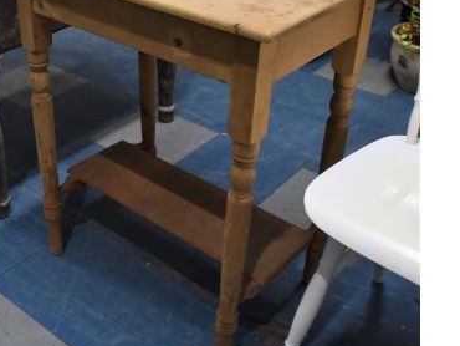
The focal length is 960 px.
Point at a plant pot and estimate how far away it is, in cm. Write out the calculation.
Location: (405, 61)
Endpoints: (397, 25), (413, 92)
Span in the image = √((413 - 397)² + (92 - 25)²) = 69 px
Physical span ≈ 21.9 cm
Depth = focal length × physical span / span in the image = 960 × 21.9 / 69 = 304.7 cm
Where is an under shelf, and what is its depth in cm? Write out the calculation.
Location: (190, 209)
Endpoints: (86, 159), (290, 259)
Span in the image = √((290 - 86)² + (259 - 159)²) = 227 px
Physical span ≈ 49.7 cm
Depth = focal length × physical span / span in the image = 960 × 49.7 / 227 = 210.2 cm
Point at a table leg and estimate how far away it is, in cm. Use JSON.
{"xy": [240, 189], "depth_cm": 173.2}
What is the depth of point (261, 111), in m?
1.624
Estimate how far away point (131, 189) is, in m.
2.140
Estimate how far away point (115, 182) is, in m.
2.162
